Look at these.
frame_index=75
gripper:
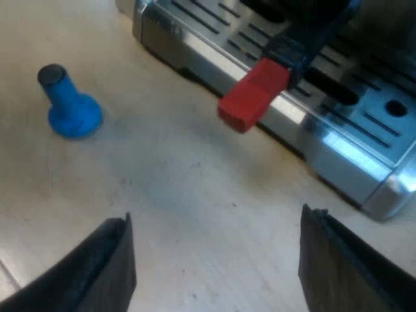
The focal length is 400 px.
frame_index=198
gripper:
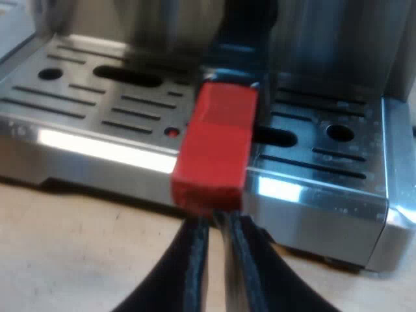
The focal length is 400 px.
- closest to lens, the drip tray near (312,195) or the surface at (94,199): the drip tray near (312,195)
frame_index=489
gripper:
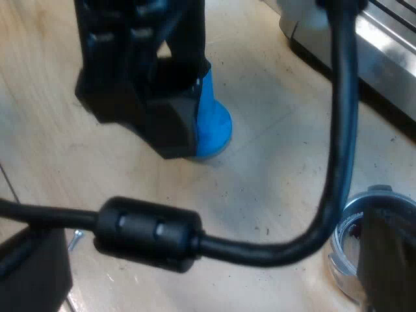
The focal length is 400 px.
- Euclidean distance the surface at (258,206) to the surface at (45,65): 21.4cm
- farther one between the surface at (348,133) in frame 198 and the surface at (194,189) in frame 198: the surface at (348,133) in frame 198
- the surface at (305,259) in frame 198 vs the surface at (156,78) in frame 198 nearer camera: the surface at (305,259) in frame 198
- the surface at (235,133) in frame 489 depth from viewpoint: 29.6cm
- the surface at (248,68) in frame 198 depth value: 14.3cm
